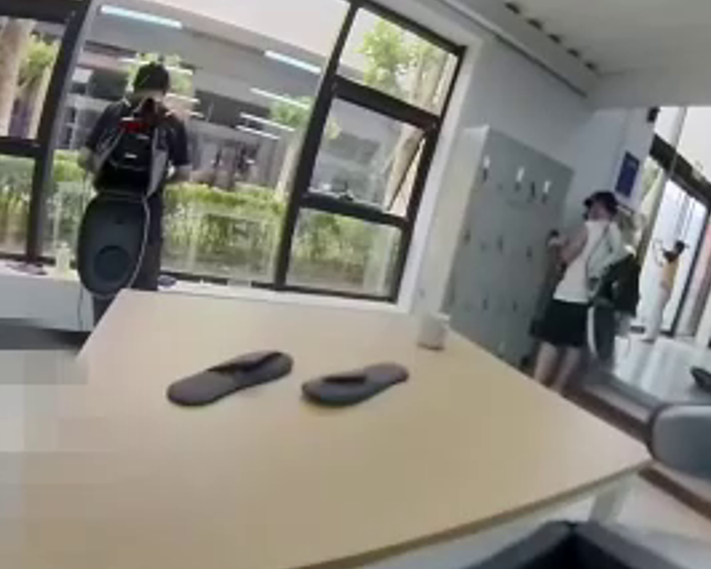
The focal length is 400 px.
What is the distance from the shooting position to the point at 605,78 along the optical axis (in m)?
2.842

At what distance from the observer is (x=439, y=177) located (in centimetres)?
297.1

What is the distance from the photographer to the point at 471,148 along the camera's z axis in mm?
2630

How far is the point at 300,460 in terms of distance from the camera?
1.787 feet

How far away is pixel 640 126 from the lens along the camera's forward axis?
3322mm

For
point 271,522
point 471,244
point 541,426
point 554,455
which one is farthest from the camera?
point 471,244

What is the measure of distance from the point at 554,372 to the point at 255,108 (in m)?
2.736

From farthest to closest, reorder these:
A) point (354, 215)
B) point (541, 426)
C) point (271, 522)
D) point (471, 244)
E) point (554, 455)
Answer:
point (354, 215) → point (471, 244) → point (541, 426) → point (554, 455) → point (271, 522)

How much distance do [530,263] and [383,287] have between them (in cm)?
122.7

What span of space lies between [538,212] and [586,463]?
100.10 inches

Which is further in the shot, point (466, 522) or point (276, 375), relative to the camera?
point (276, 375)

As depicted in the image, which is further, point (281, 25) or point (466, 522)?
point (281, 25)

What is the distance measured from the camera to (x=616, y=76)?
273.2 cm

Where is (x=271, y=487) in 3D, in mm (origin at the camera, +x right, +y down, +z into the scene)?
(-114, 236, 482)

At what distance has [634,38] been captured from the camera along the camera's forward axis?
215.6cm

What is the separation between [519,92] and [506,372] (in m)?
2.764

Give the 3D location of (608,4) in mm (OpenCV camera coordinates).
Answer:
(1386, -1886, 1963)

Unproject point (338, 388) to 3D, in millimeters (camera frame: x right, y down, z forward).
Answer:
(-37, 184, 742)

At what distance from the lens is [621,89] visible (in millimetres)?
2678

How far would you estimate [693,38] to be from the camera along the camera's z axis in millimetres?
1764

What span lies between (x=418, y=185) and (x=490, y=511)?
2.964 m

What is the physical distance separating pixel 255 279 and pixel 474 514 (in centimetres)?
282.3

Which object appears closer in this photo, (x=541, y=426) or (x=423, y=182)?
(x=541, y=426)
